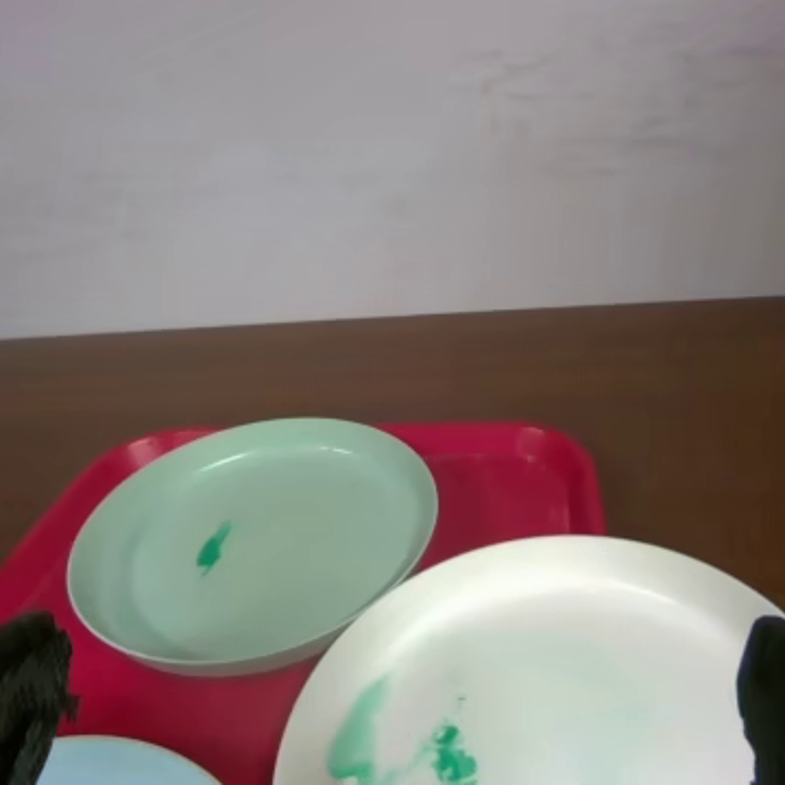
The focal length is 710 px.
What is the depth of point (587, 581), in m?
0.318
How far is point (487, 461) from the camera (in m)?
0.422
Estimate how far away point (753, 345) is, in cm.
52.0
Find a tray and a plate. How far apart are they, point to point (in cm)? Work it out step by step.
Tray: at (515, 472), depth ~ 41.1 cm
Plate: at (247, 541), depth ~ 38.1 cm
Difference in the image plane ~ 15.3 cm
Depth difference = 41.1 - 38.1 = 3.0 cm
Distance = sqrt(difference in the image plane**2 + depth difference**2) = sqrt(15.3**2 + 3.0**2) = 15.6 cm
